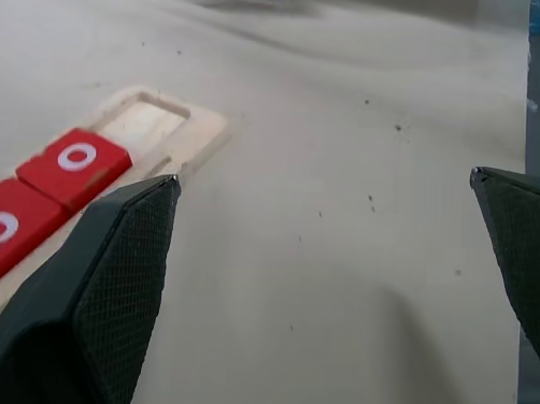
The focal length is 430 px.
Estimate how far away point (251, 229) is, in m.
0.150
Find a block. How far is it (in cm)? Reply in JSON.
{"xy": [82, 162], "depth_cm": 16.1}
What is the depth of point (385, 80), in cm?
21.5
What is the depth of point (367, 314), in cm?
12.7
